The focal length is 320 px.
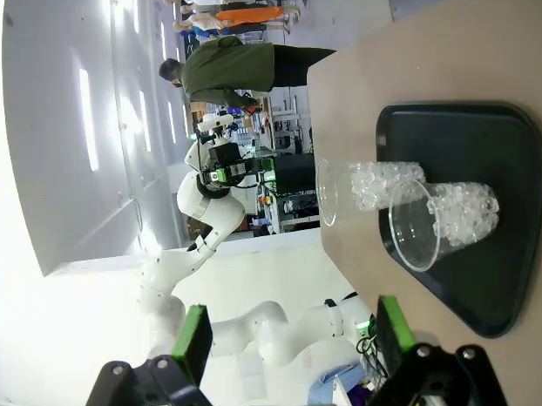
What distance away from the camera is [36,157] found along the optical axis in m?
1.99

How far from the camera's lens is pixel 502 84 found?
0.26 meters

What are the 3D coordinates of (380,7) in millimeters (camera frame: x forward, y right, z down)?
(1885, 787, -1400)

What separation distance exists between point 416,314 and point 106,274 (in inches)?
51.20

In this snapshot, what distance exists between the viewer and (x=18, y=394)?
1212 millimetres

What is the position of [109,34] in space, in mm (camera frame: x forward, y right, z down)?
(3167, -1962, -2085)

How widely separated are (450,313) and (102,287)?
1413 millimetres

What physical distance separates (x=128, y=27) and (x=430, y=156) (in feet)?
14.62

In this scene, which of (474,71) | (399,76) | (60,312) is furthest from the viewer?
(60,312)

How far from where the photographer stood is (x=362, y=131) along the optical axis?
746 millimetres

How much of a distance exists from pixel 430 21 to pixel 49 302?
180.1cm

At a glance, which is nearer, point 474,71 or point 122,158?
point 474,71

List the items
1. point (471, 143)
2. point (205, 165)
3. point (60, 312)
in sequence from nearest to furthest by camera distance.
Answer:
point (471, 143) < point (205, 165) < point (60, 312)

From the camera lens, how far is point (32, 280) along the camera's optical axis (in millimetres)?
1325

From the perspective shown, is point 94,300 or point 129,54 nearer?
point 94,300

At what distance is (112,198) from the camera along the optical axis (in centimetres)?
319.4

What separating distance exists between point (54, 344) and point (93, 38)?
3.15 meters

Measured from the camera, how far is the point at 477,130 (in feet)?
1.06

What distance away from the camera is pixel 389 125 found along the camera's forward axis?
0.57 metres

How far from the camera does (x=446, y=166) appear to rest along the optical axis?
412mm

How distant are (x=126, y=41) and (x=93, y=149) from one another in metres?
1.74

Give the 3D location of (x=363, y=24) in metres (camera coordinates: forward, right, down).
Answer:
(2.204, 0.748, -1.429)
